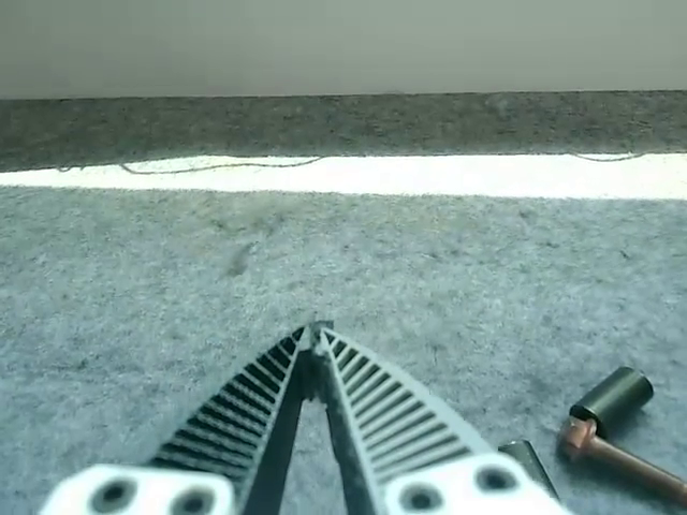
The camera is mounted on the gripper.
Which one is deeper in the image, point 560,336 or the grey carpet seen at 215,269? The grey carpet seen at 215,269.
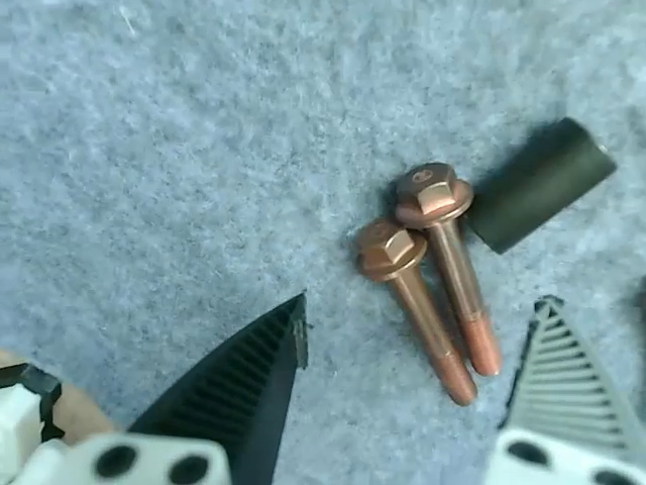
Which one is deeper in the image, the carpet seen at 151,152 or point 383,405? Point 383,405.
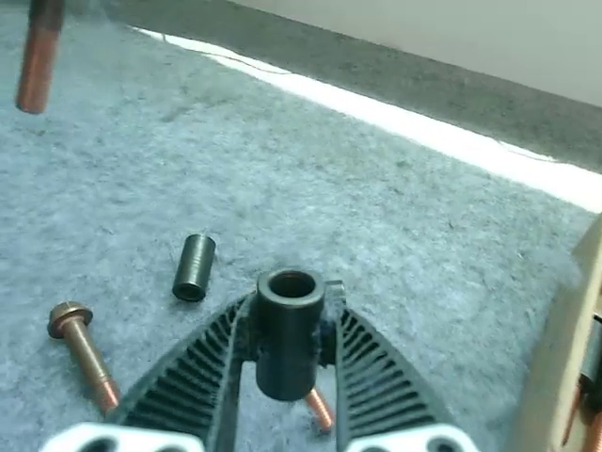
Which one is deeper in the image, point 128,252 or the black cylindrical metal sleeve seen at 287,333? Point 128,252.
